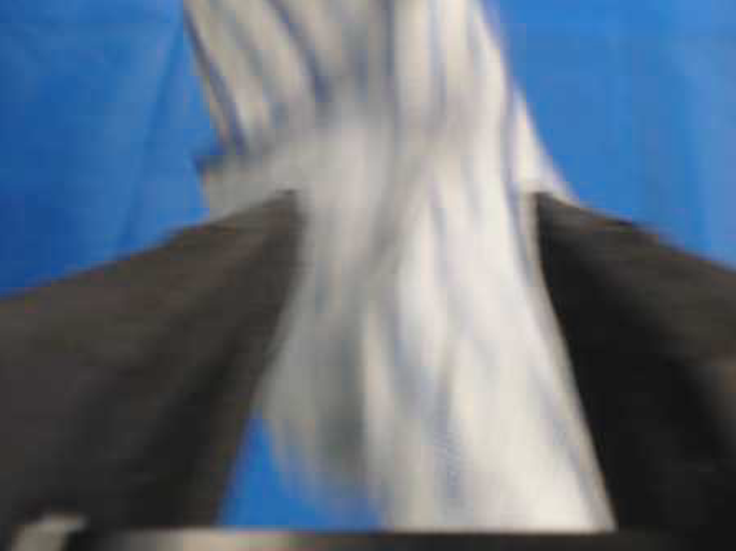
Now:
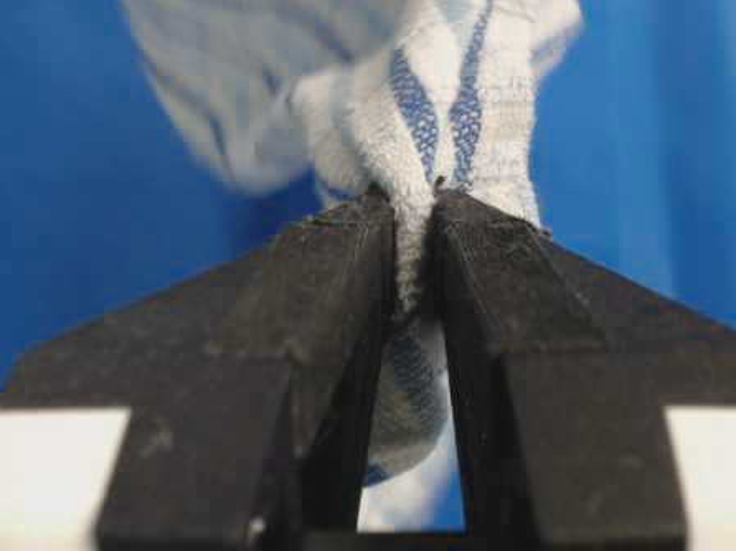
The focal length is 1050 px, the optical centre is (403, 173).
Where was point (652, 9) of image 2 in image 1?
hidden
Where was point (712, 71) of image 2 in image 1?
hidden
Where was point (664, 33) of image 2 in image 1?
hidden
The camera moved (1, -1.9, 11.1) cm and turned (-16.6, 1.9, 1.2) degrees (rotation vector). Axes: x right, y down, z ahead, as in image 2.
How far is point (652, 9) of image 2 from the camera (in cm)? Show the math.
Match in image 1: hidden, so can't triangulate
Estimated depth ~ 38.9 cm
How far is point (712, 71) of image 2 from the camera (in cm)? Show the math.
Match in image 1: hidden, so can't triangulate
Estimated depth ~ 38.1 cm
